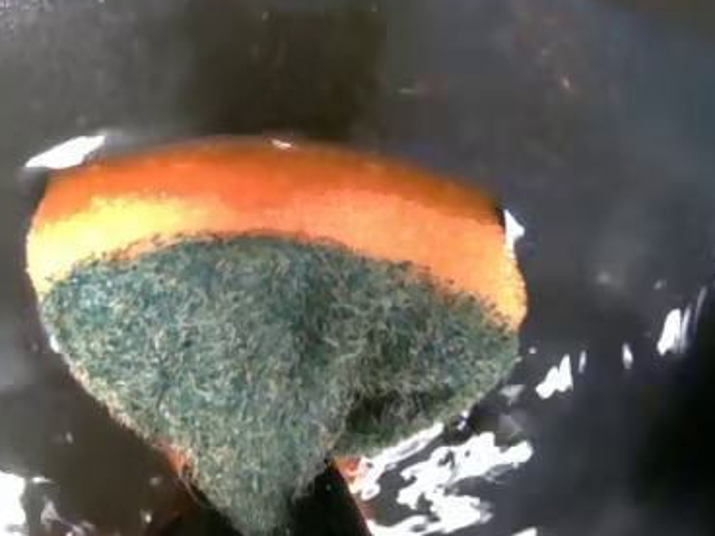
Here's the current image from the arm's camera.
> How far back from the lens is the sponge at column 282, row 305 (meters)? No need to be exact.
0.07
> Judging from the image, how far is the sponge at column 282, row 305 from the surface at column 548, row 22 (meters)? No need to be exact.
0.05
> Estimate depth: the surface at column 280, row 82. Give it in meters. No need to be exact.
0.08
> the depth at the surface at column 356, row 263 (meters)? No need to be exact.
0.07
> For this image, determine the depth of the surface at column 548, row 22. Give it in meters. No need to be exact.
0.09
